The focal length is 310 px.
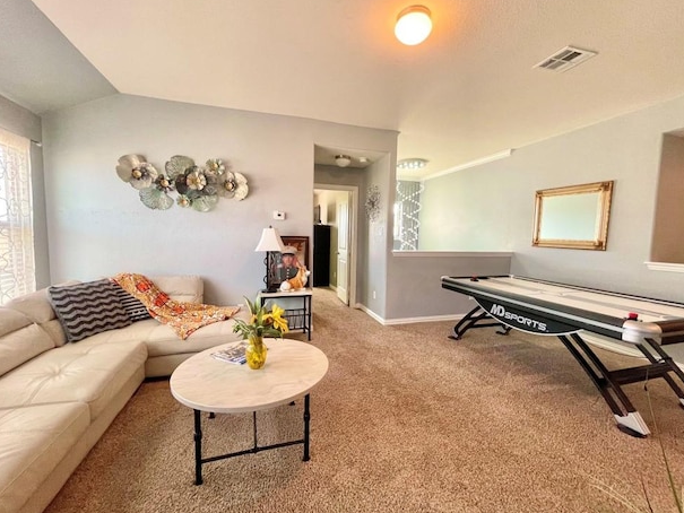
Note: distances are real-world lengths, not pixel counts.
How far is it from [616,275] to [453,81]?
8.86 ft

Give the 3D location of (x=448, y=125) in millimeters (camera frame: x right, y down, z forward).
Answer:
(1307, -1597, 3735)

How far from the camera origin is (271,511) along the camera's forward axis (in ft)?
4.70

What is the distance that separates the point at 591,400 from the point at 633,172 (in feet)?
7.86

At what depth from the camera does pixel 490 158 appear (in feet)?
16.2

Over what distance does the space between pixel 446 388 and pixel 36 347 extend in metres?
2.92

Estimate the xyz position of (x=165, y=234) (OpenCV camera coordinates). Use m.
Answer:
(-1.90, -0.24, 3.36)

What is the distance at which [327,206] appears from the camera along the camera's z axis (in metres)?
7.25

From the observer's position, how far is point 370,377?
265 centimetres

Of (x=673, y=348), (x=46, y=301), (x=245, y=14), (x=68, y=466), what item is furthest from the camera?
(x=673, y=348)

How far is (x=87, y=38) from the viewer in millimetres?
2280

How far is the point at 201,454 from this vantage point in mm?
1748

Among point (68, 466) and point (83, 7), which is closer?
point (68, 466)

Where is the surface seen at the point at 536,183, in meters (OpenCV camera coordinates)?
(2.67, -1.00, 4.16)

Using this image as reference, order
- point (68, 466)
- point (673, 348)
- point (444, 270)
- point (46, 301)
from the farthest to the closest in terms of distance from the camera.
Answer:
1. point (444, 270)
2. point (673, 348)
3. point (46, 301)
4. point (68, 466)

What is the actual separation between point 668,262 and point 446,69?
2.94 meters

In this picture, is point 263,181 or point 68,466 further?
point 263,181

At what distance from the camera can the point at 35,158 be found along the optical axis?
3.03m

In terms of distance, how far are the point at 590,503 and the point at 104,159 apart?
455cm

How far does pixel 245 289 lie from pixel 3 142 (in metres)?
2.41

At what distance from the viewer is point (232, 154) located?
11.3 ft

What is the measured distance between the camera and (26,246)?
2899 mm

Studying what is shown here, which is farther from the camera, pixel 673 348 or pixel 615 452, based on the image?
pixel 673 348
